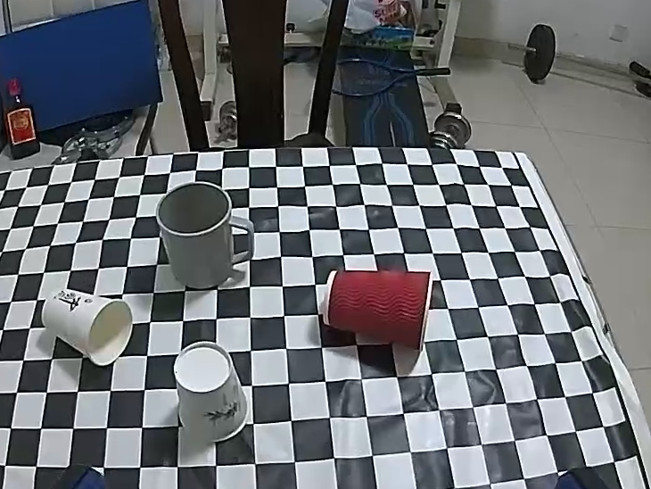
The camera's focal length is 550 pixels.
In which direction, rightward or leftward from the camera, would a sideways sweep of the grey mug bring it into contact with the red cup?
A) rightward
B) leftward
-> A
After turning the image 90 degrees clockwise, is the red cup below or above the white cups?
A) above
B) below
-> B
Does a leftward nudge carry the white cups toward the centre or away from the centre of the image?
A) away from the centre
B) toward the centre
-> A
